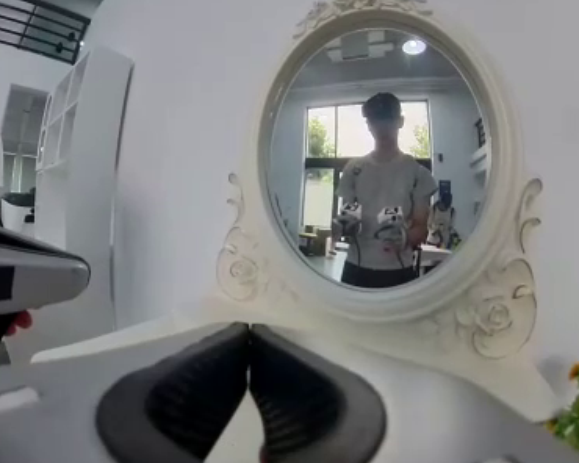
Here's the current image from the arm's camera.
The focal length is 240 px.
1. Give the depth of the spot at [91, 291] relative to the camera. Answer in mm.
947 mm
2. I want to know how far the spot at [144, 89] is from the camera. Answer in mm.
862 mm
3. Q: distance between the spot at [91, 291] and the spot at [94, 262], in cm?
16.1 cm
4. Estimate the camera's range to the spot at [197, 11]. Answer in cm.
65.0 cm
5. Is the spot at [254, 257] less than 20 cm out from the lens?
no
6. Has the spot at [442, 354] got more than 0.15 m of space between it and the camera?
yes
